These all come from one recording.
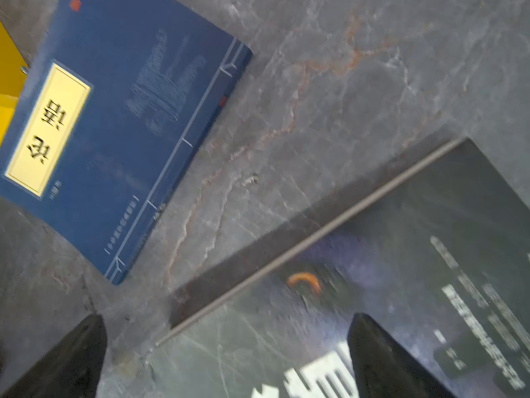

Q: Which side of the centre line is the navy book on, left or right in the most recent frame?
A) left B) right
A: A)
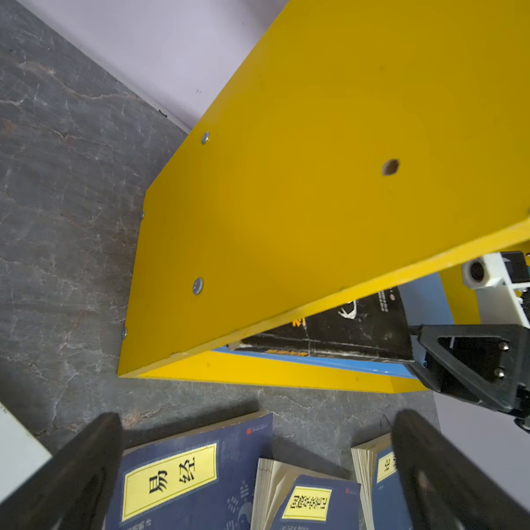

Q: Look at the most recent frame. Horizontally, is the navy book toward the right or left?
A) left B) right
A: B)
